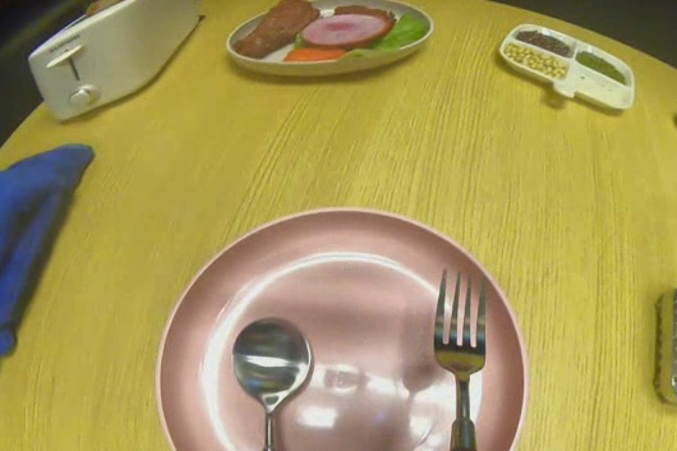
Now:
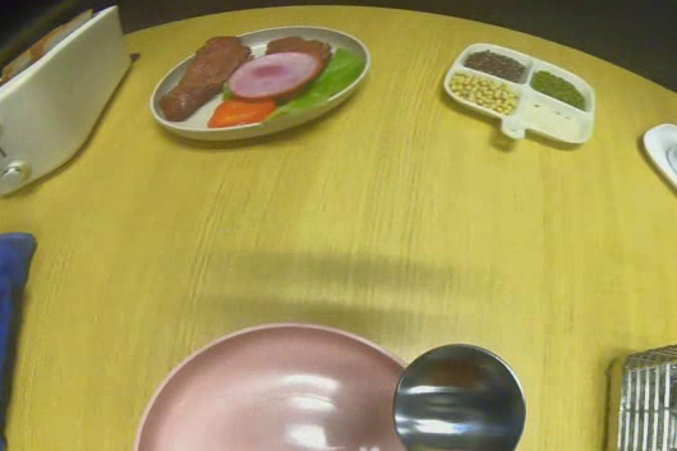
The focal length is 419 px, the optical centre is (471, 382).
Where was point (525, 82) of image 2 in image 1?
[571, 57]
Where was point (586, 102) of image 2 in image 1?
[626, 79]
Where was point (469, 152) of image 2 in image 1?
[523, 105]
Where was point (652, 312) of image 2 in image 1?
out of view
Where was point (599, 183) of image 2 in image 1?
[642, 146]
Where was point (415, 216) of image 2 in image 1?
[476, 149]
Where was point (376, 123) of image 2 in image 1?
[438, 75]
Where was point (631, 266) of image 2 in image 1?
[674, 218]
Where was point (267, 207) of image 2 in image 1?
[335, 130]
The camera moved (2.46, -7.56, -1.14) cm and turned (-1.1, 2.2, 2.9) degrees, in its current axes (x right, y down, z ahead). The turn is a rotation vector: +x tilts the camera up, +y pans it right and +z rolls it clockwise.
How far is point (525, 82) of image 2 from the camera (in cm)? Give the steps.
Match in image 1: (571, 57)
Lens distortion: too large to triangulate
Depth: about 34.2 cm
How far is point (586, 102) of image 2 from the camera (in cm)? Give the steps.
Match in image 1: (626, 79)
Lens distortion: too large to triangulate
Depth: about 37.4 cm
